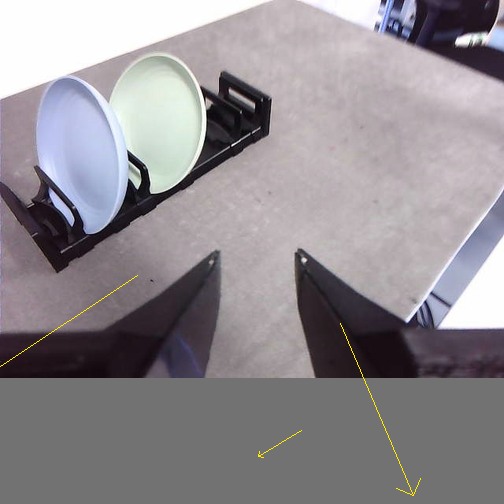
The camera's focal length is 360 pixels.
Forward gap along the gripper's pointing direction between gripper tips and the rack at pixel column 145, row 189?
Still 14.3 inches.

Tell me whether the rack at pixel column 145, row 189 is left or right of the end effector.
The answer is left.

